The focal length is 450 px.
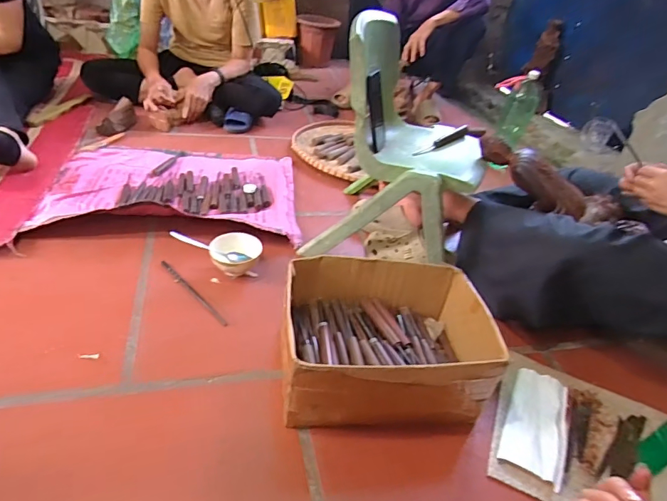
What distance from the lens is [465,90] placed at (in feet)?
8.132

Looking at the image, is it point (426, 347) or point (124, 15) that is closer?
point (426, 347)

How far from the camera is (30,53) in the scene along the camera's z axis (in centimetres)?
157.0

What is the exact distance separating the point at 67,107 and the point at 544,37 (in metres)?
2.068

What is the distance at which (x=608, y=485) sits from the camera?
417 millimetres

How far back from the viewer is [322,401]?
64.4 cm

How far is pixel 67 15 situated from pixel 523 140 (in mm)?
2391

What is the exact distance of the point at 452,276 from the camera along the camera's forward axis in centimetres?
83.3

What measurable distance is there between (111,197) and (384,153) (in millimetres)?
702

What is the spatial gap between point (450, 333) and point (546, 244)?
24.6cm

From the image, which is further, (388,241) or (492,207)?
(388,241)

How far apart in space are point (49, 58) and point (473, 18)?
1.669m

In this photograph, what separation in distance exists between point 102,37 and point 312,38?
3.650 ft

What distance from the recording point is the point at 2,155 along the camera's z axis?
3.596 feet

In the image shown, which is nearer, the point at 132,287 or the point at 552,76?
the point at 132,287

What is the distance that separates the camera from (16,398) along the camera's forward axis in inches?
26.36

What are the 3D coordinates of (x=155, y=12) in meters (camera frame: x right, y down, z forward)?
(-0.696, -0.931, 1.726)

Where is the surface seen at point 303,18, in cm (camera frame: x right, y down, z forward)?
(-17.7, -137.9, 262.2)

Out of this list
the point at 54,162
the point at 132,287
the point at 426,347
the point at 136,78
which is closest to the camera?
the point at 426,347

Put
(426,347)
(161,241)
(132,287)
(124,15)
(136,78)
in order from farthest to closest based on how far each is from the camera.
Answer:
(124,15)
(136,78)
(161,241)
(132,287)
(426,347)

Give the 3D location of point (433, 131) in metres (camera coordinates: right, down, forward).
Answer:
(0.247, -0.295, 1.100)

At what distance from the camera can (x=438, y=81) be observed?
2.095 metres

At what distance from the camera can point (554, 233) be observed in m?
0.823
